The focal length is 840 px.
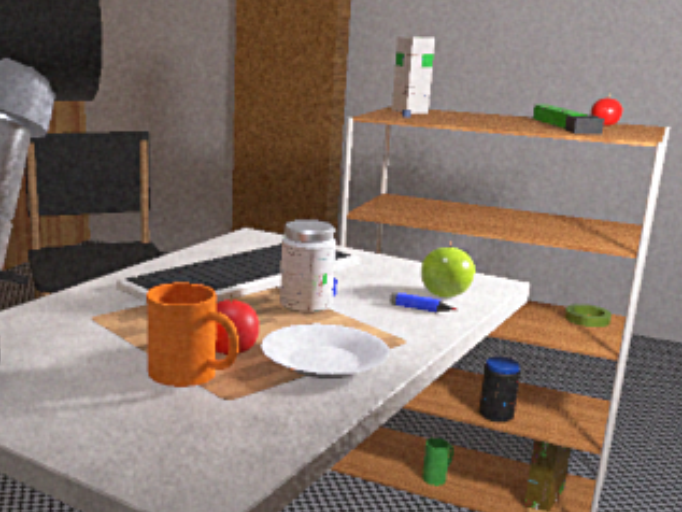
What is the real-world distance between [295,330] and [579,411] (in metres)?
1.533

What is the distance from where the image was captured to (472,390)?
2.390 meters

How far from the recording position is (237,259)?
4.062 feet

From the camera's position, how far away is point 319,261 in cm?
105.8

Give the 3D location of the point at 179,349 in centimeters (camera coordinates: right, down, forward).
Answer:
(-16.3, 9.6, 83.5)

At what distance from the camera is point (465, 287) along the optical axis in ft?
3.794

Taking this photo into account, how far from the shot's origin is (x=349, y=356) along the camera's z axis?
37.23 inches

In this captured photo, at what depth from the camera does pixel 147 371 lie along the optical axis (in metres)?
0.879

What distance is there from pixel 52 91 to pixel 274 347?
0.421 metres

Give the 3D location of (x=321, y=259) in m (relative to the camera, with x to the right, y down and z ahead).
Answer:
(-0.025, 0.005, 1.059)

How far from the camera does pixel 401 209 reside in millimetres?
2284

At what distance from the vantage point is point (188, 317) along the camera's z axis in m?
0.827

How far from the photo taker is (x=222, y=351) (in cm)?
91.5

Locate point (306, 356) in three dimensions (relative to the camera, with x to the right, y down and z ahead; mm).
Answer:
(-39, 113, 937)
